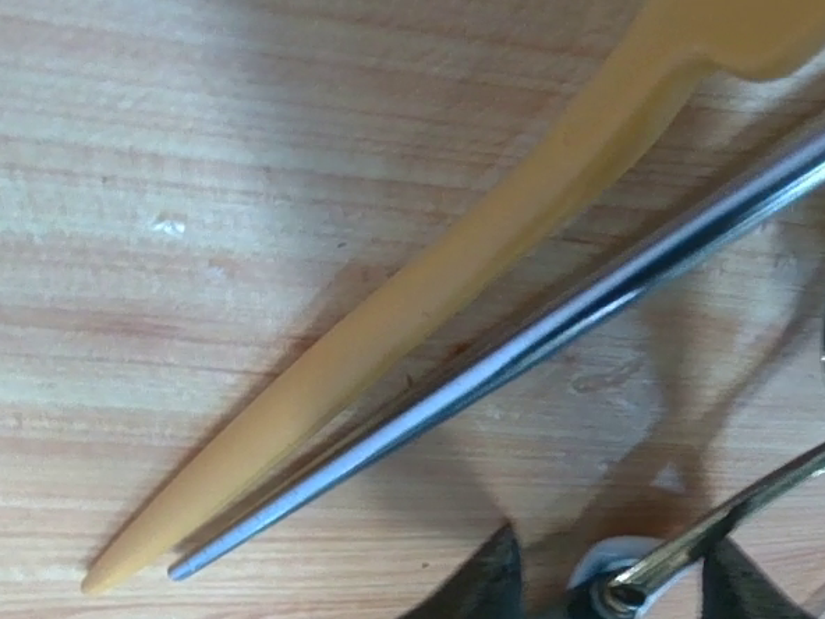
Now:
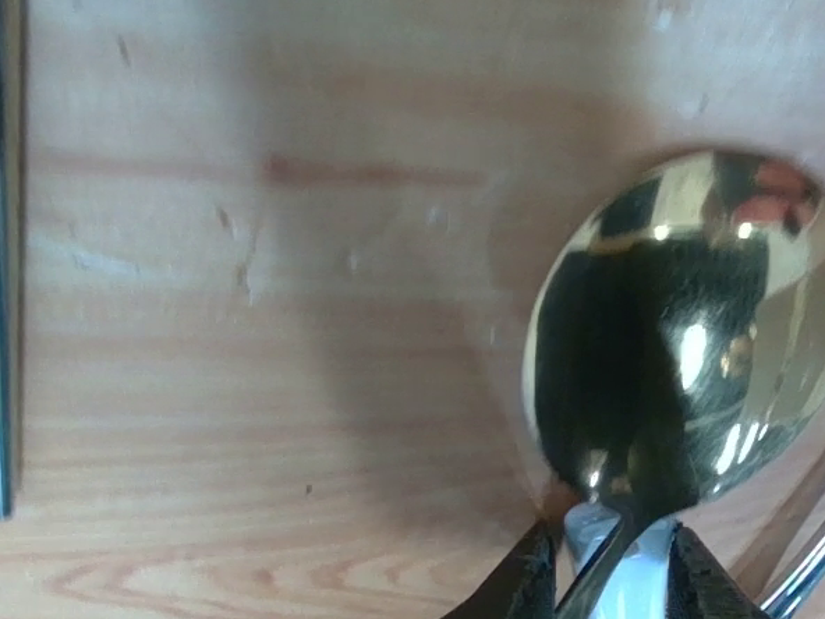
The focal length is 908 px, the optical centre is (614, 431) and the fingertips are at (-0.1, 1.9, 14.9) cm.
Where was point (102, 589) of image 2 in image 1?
out of view
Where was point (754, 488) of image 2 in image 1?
[795, 576]
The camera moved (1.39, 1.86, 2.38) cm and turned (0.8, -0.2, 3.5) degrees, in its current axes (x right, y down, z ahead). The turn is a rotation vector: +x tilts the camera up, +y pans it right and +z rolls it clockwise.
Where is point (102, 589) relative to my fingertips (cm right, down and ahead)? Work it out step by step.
Match in image 1: out of view, so can't triangulate
Depth ≈ 14.5 cm
Right of the camera = (x - centre x) · depth / focal length = (102 - 614) · 14.5 / 908 = -8.2 cm
Down from the camera = (y - centre y) · depth / focal length = (589 - 431) · 14.5 / 908 = 2.5 cm
Offset = (right, down, depth) - fingertips = (-8.2, 2.5, 14.5) - (-0.1, 1.9, 14.9) = (-8.1, 0.6, -0.4) cm
Between the fingers? no
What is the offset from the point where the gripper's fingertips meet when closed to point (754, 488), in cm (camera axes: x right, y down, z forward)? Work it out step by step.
Match in image 1: (795, 576)
Lens distortion: small
With the camera's turn undone = (795, 576) rotated by (-0.8, 0.2, -3.5) degrees = (808, 578)
Parallax in y = 578 - 488 = 90 px
Pixels from centre = 578 - 431 = 147 px
Depth = (focal length · move down - pixels from centre · move ahead) / parallax = (908 · 1.86 - 147 · 2.38) / 90 = (1688.88 - 349.86) / 90 = 1339.02 / 90 = 14.9 cm
Right of the camera = (x - centre x) · depth / focal length = (754 - 614) · 14.9 / 908 = 2.3 cm
Down from the camera = (y - centre y) · depth / focal length = (488 - 431) · 14.9 / 908 = 0.9 cm
Offset = (right, down, depth) - fingertips = (2.3, 0.9, 14.9) - (-0.1, 1.9, 14.9) = (2.4, -1.0, 0.0) cm
Between the fingers? maybe
